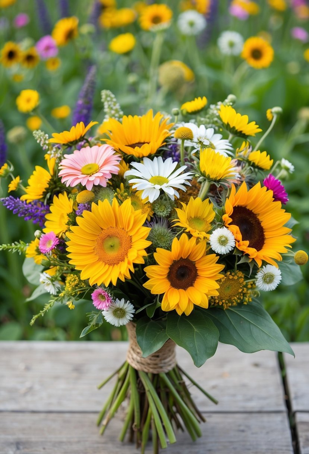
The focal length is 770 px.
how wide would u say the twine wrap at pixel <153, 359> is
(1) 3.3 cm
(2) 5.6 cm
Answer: (2)
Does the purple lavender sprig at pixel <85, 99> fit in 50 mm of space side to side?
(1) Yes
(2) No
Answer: (1)
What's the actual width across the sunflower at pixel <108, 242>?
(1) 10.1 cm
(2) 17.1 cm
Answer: (1)
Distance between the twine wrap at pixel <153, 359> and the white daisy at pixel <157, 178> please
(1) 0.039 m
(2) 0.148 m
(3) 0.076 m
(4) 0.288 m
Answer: (4)
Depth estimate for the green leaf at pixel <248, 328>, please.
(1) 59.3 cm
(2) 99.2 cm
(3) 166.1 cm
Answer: (2)
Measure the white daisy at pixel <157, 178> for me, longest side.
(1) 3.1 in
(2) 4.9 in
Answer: (1)
